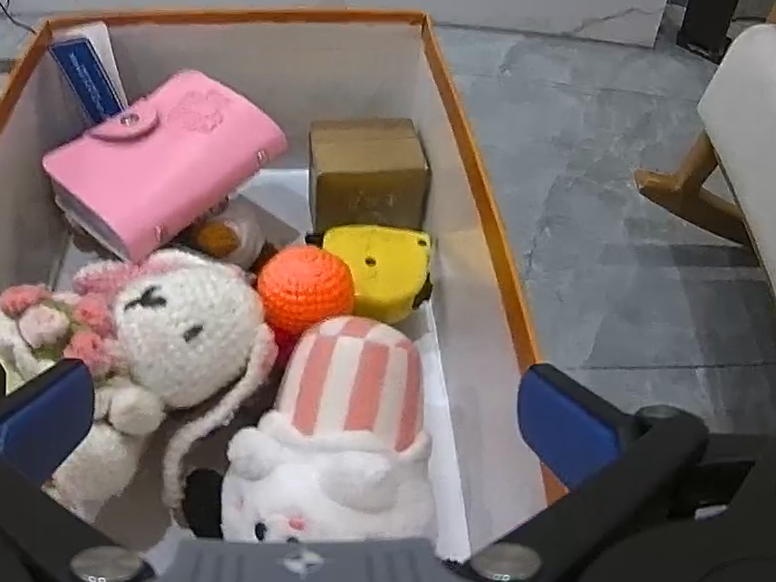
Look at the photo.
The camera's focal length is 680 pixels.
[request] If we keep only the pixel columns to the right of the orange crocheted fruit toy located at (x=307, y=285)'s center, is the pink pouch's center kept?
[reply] No
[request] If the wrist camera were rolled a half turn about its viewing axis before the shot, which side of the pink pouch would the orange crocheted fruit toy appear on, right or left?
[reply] Left
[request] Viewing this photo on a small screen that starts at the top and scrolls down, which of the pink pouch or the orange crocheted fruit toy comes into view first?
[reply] The pink pouch
